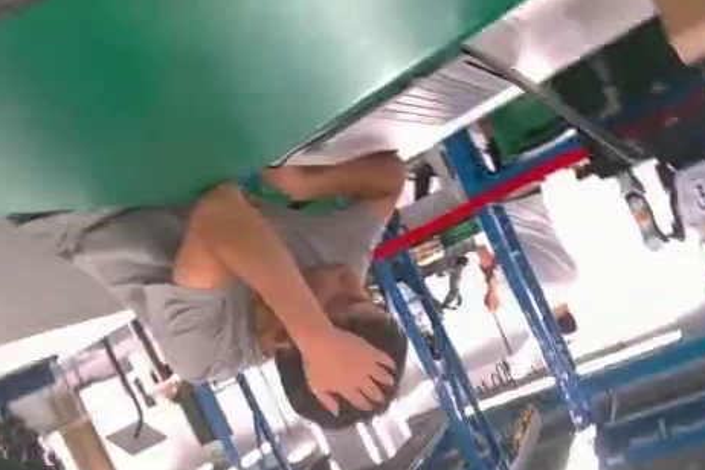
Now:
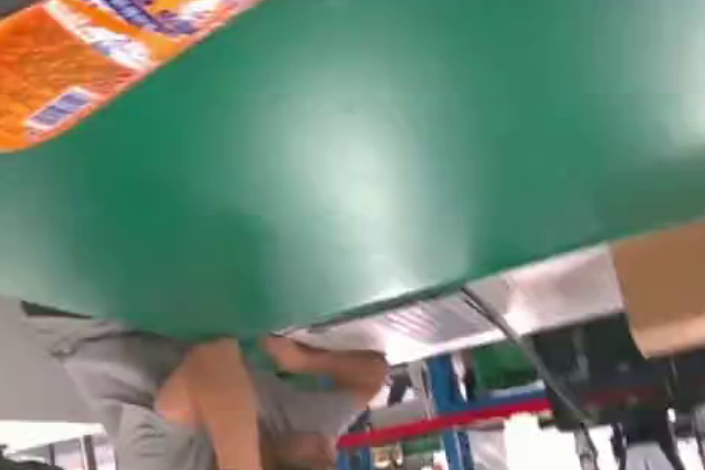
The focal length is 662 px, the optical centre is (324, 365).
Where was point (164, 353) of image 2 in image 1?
[166, 221]
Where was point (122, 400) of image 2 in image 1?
[141, 282]
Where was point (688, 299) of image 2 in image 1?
out of view
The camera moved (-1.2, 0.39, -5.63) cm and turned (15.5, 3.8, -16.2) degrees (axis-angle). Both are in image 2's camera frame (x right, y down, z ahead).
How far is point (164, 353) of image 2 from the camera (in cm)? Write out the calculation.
Same point in image 1: (166, 221)
Lens distortion: small
With the camera's turn undone = (166, 221) rotated by (-15.5, -3.8, 16.2) degrees = (146, 355)
Parallax in x = 146 - 164 = -18 px
Pixels from centre = 146 - 324 = -178 px
Depth = (focal length · move right - pixels from centre · move ahead) / parallax = (662 · (-1.2) - (-178) · (-5.63)) / (-18) = (-794.4 - 1002.14) / (-18) = -1796.54 / (-18) = 99.8 cm
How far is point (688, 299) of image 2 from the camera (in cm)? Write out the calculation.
Same point in image 1: out of view, so can't triangulate
Depth by eye ≈ 82.7 cm
